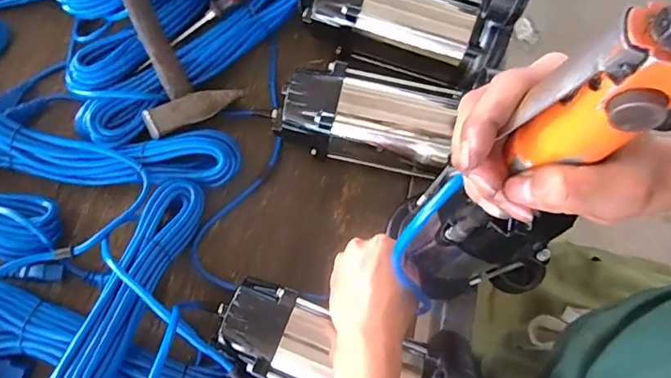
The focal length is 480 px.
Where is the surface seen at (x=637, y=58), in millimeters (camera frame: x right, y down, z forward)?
(106, -46, 183)

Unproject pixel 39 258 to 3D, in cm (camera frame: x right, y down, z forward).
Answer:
(-32.2, 7.5, 49.5)

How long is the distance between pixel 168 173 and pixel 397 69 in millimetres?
321

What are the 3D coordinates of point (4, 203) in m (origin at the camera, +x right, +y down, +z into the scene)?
(-0.376, 0.017, 0.515)

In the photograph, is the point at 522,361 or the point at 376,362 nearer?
the point at 376,362

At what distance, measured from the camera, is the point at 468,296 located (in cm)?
57.0

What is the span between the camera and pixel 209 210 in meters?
0.57

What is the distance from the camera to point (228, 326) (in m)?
0.45

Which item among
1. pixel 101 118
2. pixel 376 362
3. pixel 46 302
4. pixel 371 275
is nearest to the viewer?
pixel 376 362

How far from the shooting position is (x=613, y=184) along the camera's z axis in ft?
0.76

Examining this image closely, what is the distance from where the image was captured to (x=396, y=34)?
607 millimetres

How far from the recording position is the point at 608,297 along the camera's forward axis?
1.739 feet

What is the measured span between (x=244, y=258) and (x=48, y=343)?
8.76 inches

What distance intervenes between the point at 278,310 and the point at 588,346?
0.903 feet

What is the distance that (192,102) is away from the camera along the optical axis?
0.56m

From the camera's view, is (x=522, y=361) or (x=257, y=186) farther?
(x=257, y=186)

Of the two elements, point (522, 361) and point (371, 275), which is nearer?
point (371, 275)

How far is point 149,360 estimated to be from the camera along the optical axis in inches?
18.83

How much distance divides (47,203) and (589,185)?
0.53 meters

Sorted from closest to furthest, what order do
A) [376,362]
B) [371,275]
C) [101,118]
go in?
[376,362]
[371,275]
[101,118]

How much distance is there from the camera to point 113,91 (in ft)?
1.83

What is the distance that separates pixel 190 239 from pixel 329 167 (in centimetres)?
19.1

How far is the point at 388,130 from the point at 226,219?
0.22 metres
